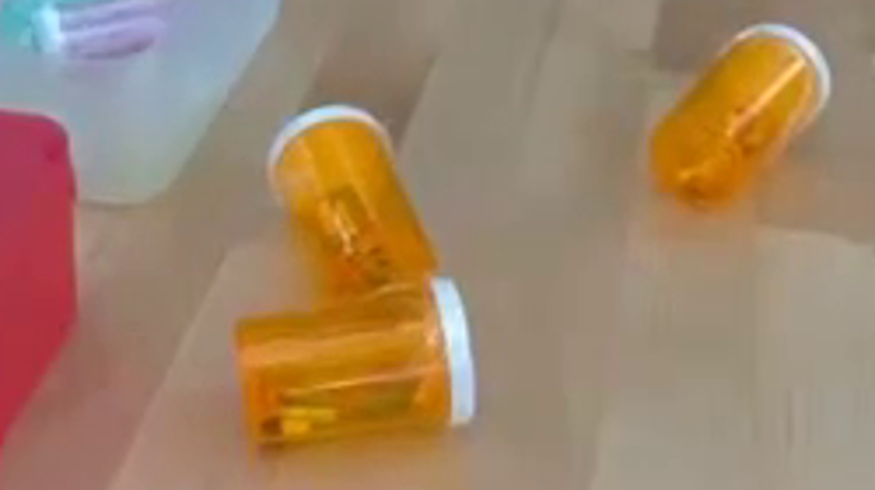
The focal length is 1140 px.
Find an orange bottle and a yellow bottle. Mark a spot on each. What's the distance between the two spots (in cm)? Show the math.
Orange bottle: at (334, 180), depth ≈ 39.6 cm
Yellow bottle: at (747, 110), depth ≈ 43.3 cm
Gap across the image ≈ 16.2 cm
Depth gap = 43.3 − 39.6 = 3.7 cm
Straight-line distance = √(gap across the image² + depth gap²) = √(16.2² + 3.7²) = 16.6 cm
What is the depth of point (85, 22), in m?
0.50
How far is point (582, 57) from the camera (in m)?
0.52
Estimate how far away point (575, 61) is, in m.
0.52
